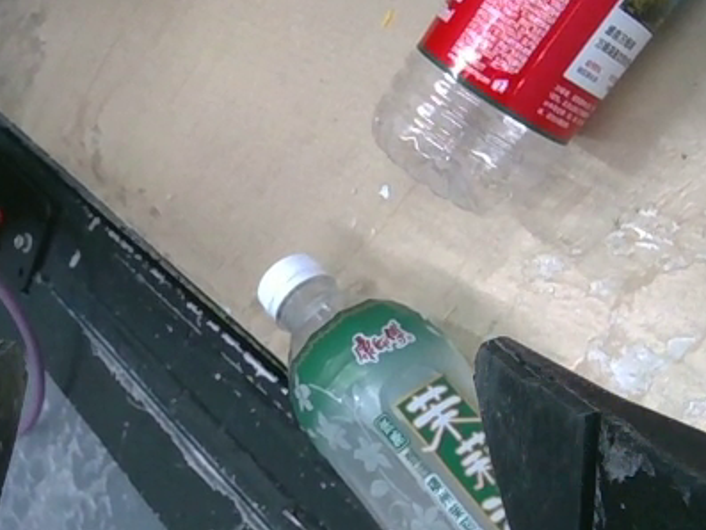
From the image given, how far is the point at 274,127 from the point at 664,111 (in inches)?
7.28

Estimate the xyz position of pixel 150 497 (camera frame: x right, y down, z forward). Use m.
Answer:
(-0.113, 0.129, 0.416)

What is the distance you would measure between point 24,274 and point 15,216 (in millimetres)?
44

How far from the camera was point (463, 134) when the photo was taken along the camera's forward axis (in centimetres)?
25.7

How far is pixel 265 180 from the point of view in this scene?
390 mm

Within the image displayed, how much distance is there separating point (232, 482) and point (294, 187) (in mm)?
151

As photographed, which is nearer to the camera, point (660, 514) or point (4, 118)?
point (660, 514)

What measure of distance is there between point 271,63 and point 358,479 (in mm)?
221

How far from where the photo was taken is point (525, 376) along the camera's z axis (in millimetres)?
127

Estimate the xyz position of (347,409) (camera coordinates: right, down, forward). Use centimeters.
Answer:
(-0.3, 5.0, 26.8)

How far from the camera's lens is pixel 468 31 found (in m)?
0.251

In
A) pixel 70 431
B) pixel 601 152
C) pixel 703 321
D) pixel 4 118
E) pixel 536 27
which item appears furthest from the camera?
pixel 4 118

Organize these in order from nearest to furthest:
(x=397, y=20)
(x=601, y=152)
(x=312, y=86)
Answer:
(x=601, y=152) → (x=397, y=20) → (x=312, y=86)

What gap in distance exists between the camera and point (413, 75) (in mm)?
265

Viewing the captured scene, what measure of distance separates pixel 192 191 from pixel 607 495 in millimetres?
354

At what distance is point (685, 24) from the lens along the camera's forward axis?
0.898 feet

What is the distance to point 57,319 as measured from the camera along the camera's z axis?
1.598 ft

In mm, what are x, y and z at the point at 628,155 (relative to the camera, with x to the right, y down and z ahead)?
(95, -38, 282)

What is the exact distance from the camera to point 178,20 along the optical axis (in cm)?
44.2

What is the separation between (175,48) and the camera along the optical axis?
0.443 meters

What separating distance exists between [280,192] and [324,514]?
155 millimetres

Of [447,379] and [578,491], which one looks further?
[447,379]

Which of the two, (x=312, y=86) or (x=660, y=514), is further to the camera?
(x=312, y=86)
